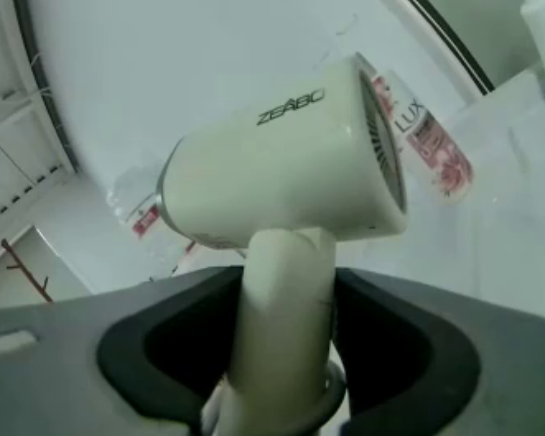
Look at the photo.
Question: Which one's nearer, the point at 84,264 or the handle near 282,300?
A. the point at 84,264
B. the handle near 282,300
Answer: B

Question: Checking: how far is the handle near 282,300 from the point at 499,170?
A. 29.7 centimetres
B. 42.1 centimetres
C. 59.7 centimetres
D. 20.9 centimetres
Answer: A

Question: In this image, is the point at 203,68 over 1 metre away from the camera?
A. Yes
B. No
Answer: B

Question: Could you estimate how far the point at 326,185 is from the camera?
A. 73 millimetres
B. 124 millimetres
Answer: A

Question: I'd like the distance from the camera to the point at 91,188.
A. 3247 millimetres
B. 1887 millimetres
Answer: A

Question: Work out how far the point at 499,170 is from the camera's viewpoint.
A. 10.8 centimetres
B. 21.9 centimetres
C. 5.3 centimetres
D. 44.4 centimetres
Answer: B

